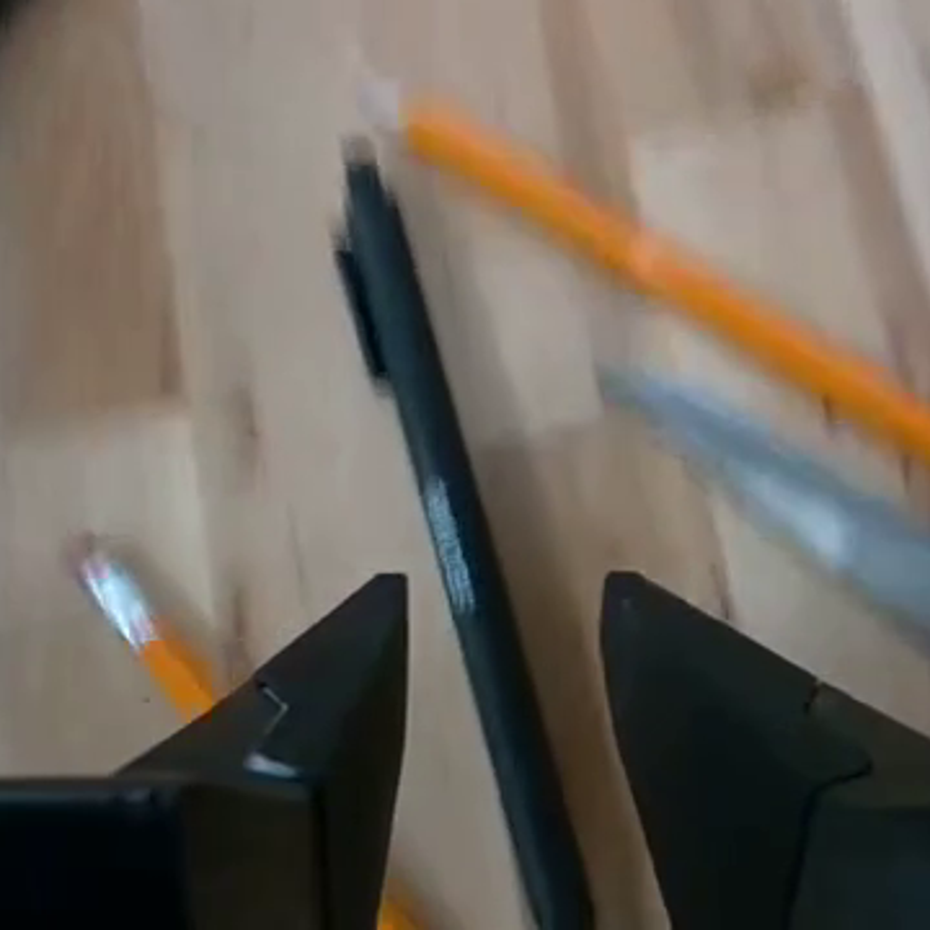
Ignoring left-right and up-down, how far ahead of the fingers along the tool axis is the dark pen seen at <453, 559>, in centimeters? about 3.1 centimeters
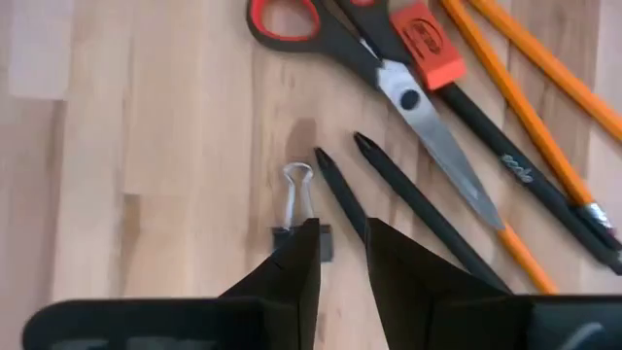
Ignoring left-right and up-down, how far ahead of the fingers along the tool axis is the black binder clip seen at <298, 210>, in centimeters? about 6.6 centimeters
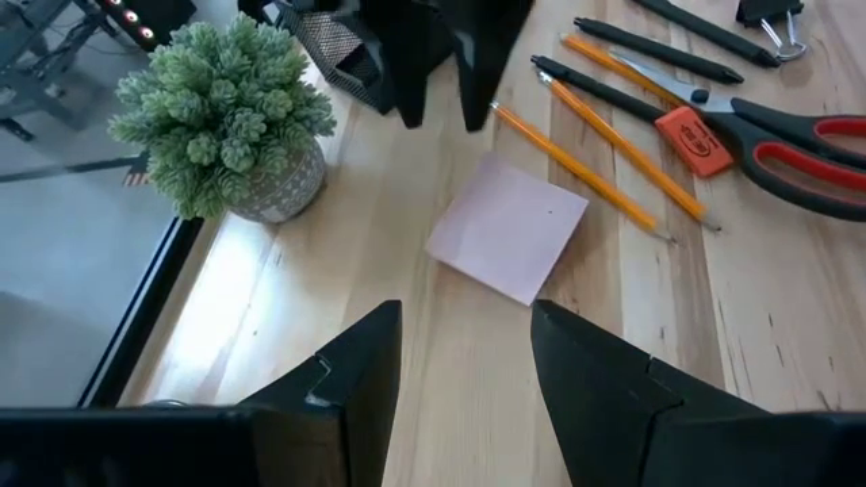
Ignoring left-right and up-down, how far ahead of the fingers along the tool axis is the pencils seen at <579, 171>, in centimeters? about 19.9 centimeters
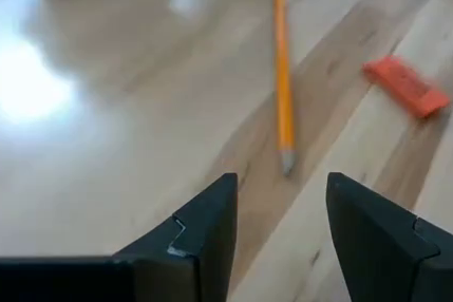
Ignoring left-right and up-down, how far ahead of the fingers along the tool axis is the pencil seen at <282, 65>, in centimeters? about 10.9 centimeters
